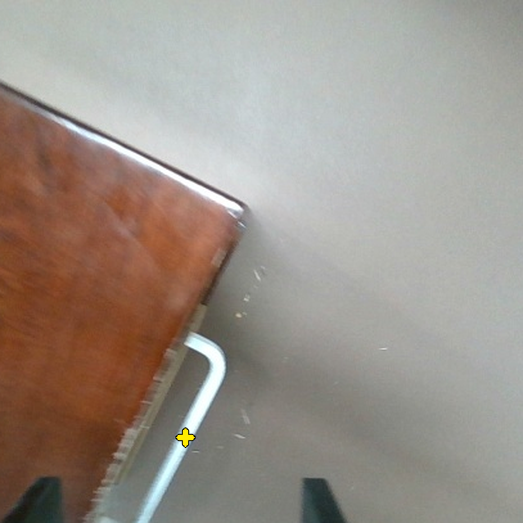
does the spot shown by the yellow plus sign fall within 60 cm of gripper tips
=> yes
